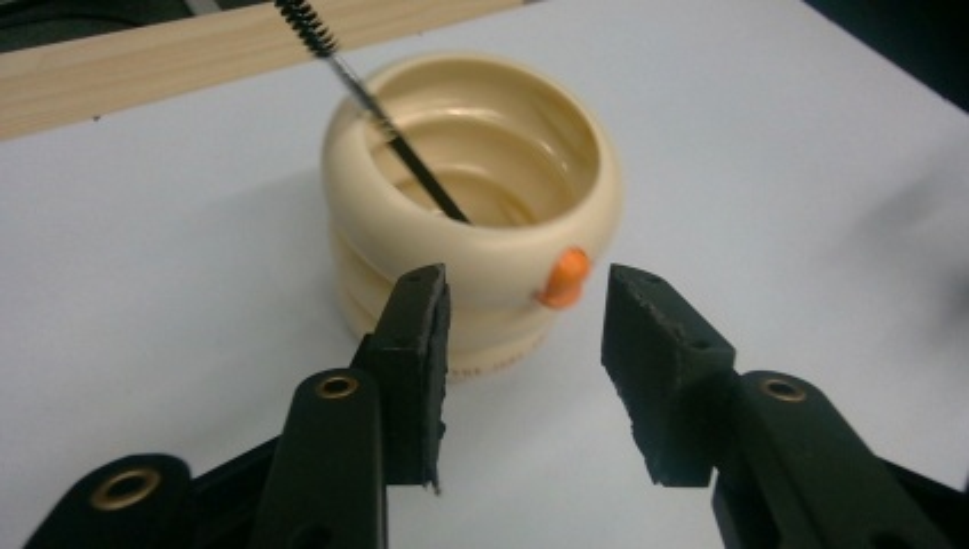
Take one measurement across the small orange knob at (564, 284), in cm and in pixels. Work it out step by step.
Real size ≈ 2.0 cm
Edge pixels: (552, 307), (583, 250)
Size in the image = √((583 − 552)² + (307 − 250)²) = 65 px
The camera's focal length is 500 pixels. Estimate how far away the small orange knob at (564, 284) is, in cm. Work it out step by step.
Distance = focal length × real size / size in the image = 500 × 2.0 / 65 = 15.4 cm
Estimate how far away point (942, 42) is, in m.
0.483
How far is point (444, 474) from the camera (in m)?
0.198
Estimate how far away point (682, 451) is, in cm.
7.6
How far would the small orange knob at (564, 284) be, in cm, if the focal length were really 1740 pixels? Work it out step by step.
Distance = focal length × real size / size in the image = 1740 × 2.0 / 65 = 53.5 cm
